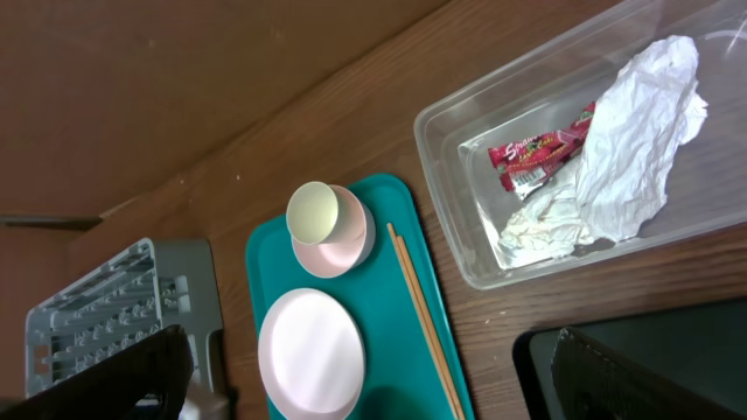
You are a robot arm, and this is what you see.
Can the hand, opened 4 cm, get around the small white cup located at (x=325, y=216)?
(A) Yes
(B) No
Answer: B
